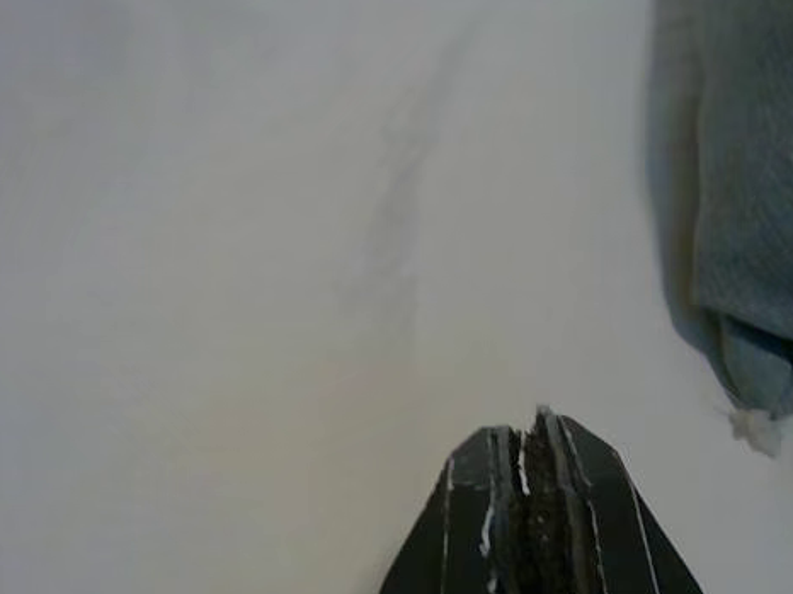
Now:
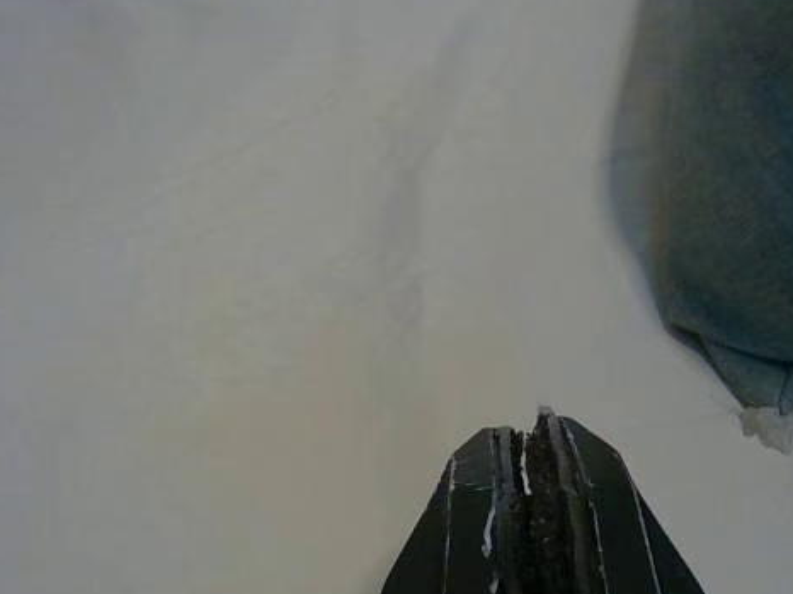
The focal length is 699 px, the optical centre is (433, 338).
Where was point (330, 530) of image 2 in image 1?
[324, 530]
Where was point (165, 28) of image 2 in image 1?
[164, 28]
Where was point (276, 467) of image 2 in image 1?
[270, 467]
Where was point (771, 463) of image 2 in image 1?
[763, 467]
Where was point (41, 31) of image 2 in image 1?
[40, 30]
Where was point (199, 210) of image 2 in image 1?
[196, 210]
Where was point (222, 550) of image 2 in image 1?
[215, 549]
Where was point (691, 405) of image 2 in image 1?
[684, 409]
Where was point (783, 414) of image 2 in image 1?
[775, 417]
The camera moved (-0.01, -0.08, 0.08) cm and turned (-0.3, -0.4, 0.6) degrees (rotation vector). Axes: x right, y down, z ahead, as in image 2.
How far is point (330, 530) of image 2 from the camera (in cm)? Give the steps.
Match in image 1: (324, 530)
Lens distortion: small
Without the rotation = (324, 530) rotated by (0.3, 0.4, -0.6) degrees = (331, 527)
Shift in y = 527 - 530 = -3 px, too small to triangulate
Estimated depth: about 21.2 cm
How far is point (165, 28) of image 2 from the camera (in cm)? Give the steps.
Match in image 1: (164, 28)
Lens distortion: small
Without the rotation = (164, 28) rotated by (0.3, 0.4, -0.6) degrees = (166, 27)
Shift in x = 166 - 165 = 1 px, too small to triangulate
Estimated depth: about 40.3 cm
